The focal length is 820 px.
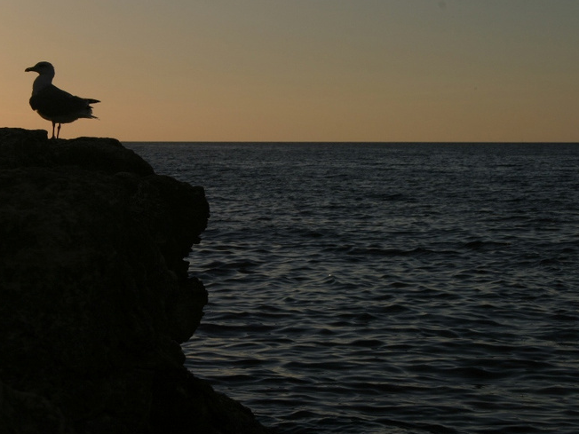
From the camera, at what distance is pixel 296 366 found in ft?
35.0

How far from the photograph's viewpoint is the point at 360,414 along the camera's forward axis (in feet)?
29.5

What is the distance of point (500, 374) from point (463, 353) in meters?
0.95

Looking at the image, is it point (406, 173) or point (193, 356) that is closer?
point (193, 356)

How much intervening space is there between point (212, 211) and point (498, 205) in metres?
13.8

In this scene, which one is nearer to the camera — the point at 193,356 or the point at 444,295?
the point at 193,356

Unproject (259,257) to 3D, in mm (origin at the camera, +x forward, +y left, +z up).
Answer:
(20629, 745, -1023)

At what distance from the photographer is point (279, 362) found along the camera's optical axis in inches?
428

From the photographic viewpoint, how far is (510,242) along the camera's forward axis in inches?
968

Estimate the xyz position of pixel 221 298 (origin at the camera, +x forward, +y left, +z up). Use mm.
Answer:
(15185, 1254, -1508)

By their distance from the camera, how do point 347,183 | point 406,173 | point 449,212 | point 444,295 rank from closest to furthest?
point 444,295 < point 449,212 < point 347,183 < point 406,173

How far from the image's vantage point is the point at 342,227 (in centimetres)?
2815

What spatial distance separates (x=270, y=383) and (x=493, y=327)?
479cm

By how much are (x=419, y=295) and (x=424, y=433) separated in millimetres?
7702

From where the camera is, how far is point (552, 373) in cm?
1074

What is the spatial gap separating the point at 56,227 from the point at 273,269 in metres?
13.9

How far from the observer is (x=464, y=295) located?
52.7 feet

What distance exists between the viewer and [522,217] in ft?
105

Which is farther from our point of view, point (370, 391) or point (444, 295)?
point (444, 295)

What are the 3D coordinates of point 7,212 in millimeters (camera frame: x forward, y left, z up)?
(5041, 1744, 27)

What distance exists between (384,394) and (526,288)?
26.8ft

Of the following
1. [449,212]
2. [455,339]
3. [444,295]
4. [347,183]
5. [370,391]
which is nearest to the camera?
[370,391]

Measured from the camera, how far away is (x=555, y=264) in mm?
20410
